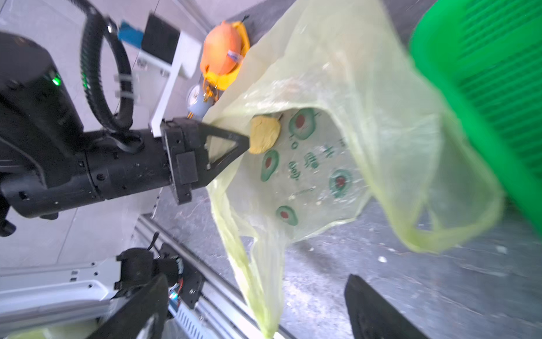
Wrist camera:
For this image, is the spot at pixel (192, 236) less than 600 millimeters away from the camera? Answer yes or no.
yes
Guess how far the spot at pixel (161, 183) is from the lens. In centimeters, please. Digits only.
18.1
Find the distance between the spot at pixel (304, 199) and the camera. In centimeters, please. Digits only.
34.7
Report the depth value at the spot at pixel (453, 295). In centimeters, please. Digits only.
22.8
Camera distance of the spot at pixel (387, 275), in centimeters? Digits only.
26.1
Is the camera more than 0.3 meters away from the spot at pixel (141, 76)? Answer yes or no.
no
